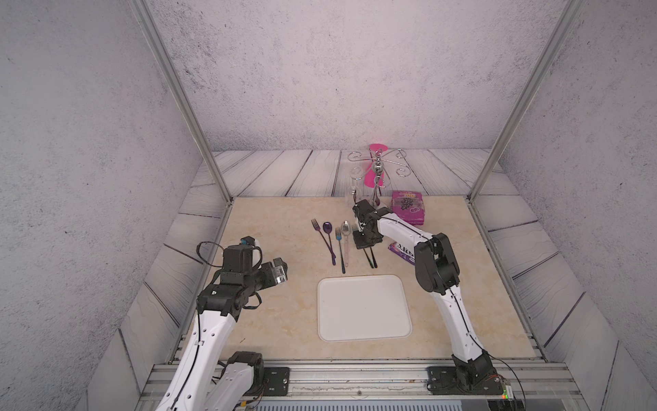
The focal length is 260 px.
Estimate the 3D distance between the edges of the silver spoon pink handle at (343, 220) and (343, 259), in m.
0.170
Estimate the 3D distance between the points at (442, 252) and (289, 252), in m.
0.603
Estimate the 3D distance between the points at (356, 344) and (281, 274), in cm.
34.8
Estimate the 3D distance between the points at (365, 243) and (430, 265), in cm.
35.9
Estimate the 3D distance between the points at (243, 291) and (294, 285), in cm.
41.2
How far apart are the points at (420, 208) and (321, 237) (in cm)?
43.8
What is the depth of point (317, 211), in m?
1.192
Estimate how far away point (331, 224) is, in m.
1.125
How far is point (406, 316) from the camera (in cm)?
86.7
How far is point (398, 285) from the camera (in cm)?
94.0
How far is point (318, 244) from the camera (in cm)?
107.4
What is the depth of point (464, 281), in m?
0.957
